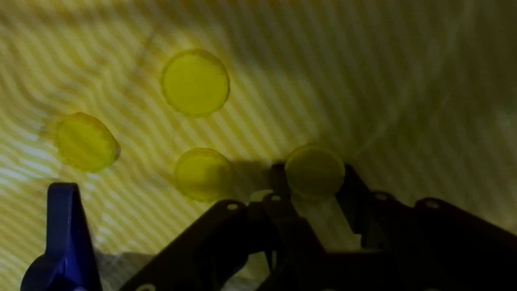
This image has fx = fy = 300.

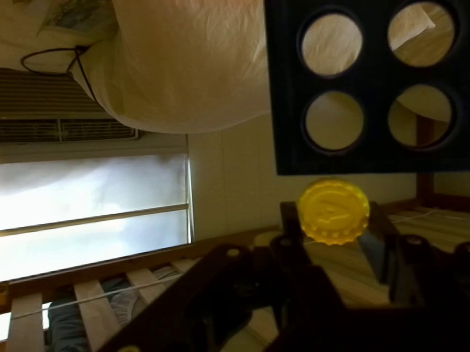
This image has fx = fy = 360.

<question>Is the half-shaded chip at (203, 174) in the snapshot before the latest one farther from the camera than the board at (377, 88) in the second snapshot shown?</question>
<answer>Yes.</answer>
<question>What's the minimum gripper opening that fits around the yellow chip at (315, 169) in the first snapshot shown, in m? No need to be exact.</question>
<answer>0.03 metres.</answer>
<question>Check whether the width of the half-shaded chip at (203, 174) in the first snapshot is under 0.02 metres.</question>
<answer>No.</answer>
